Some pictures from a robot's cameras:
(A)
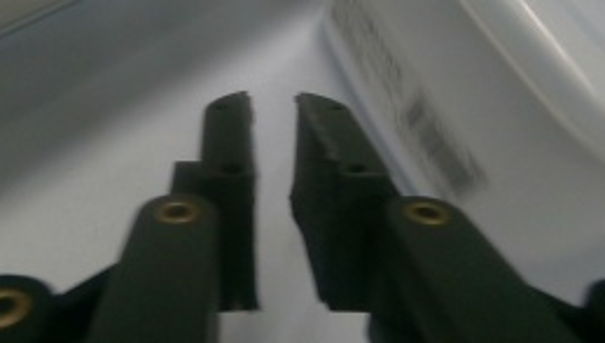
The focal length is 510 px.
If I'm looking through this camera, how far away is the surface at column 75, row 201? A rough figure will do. About 122 mm
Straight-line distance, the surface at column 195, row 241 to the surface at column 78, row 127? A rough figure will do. About 80 mm
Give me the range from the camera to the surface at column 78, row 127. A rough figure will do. About 131 mm
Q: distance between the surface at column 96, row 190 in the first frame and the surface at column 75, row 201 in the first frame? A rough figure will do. About 6 mm
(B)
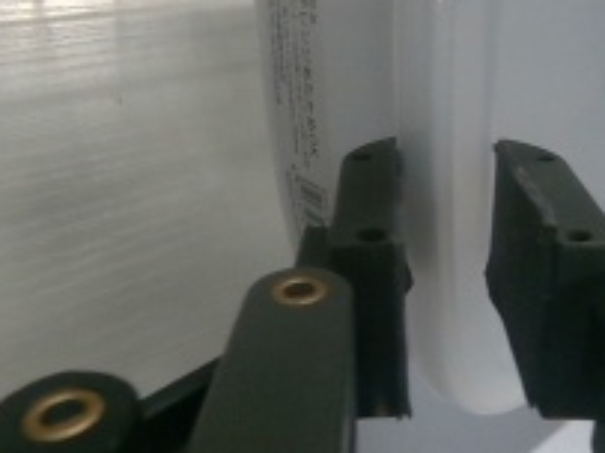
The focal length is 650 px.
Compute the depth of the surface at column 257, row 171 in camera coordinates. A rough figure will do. About 199 mm
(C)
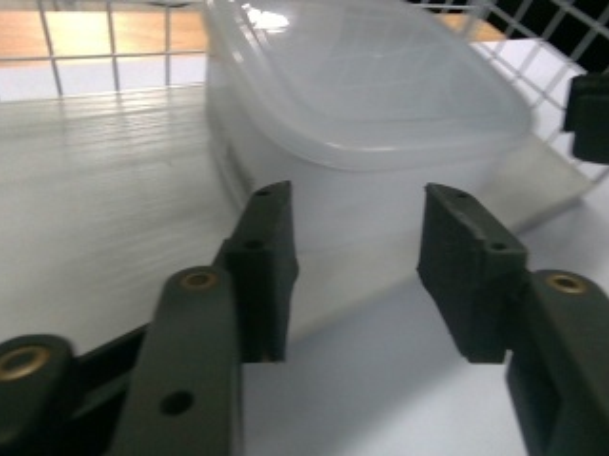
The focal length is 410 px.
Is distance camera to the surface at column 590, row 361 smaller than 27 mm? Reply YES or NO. NO
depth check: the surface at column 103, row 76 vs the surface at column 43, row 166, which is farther The surface at column 103, row 76
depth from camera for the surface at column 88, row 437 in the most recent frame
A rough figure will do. About 62 mm
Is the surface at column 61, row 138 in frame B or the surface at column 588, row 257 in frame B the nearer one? The surface at column 588, row 257 in frame B
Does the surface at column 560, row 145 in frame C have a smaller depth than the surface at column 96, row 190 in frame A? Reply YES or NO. NO
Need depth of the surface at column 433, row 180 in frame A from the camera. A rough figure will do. About 151 mm
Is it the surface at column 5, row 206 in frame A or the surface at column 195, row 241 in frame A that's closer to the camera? The surface at column 195, row 241 in frame A
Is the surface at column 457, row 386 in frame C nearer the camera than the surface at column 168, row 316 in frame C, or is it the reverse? The surface at column 168, row 316 in frame C
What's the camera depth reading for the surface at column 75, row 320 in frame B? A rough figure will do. About 160 mm
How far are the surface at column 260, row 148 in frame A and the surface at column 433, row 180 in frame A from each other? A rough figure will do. About 51 mm
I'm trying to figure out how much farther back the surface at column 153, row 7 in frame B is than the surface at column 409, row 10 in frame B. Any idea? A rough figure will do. About 136 mm
